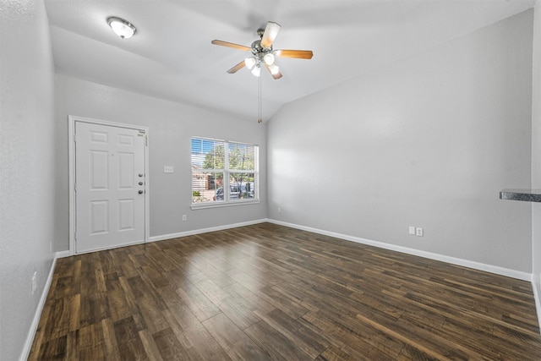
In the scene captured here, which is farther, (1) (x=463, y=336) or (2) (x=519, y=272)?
(2) (x=519, y=272)

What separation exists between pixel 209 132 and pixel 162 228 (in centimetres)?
213

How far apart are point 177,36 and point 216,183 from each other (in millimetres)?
2855

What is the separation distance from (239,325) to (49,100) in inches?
129

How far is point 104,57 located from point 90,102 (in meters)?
0.80

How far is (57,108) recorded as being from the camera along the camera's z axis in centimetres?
312

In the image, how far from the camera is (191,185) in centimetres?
439

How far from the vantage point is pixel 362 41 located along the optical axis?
2.82m

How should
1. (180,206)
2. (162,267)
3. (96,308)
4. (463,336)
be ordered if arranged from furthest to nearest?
(180,206)
(162,267)
(96,308)
(463,336)

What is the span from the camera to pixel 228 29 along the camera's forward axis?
254 centimetres

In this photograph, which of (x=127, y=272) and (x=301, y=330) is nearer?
(x=301, y=330)

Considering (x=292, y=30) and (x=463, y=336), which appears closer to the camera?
(x=463, y=336)

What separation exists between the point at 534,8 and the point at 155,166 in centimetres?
531

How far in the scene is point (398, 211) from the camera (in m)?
3.31

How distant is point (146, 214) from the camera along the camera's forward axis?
3.84 m

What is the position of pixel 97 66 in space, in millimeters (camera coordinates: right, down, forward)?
(-2447, -1615, 3078)

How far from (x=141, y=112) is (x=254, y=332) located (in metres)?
3.86

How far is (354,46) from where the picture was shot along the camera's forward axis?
295 cm

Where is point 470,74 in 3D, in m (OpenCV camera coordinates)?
(2.45, -1.29, 2.66)

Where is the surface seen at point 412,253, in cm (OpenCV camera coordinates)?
(205, 105, 315)

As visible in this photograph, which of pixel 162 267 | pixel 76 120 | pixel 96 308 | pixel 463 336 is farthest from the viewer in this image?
pixel 76 120

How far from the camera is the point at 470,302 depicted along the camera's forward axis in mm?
1963

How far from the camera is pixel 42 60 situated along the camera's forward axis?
6.93 ft
